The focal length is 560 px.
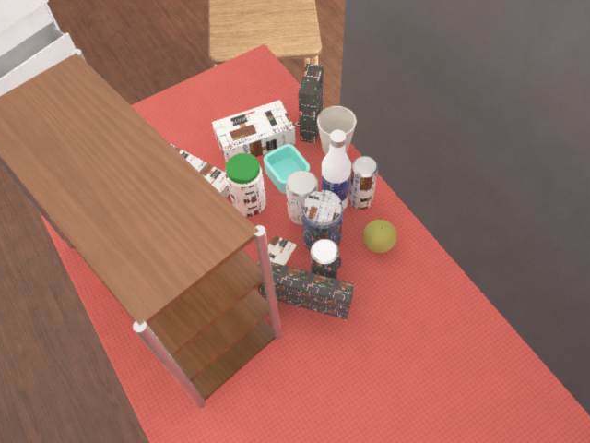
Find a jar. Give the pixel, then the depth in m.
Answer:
(322, 218), 1.085 m

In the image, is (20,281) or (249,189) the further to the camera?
(20,281)

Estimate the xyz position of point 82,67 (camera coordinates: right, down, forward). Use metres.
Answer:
(-0.339, -0.245, 0.906)

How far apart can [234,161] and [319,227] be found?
22.5 cm

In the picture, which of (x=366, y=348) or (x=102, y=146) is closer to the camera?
(x=102, y=146)

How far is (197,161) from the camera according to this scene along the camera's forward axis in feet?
4.215

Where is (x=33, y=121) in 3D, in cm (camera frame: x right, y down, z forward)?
(-39.2, -15.0, 85.3)

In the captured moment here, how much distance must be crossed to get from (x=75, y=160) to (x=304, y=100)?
55.9cm

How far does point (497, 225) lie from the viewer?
1478mm

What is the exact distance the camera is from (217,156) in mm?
1339

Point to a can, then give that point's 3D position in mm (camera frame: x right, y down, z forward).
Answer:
(324, 258), at (56, 69, 1045)

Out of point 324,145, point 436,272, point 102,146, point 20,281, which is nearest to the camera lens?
point 102,146

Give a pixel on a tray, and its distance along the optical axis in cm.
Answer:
(284,164), 131.7 cm

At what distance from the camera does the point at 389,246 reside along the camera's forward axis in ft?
3.800

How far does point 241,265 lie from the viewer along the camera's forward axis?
875 mm

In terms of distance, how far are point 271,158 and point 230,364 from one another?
0.475 m

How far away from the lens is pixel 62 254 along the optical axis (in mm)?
1221

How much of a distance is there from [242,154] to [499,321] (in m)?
0.615

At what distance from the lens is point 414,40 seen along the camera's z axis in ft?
4.579

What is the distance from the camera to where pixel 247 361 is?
3.547ft
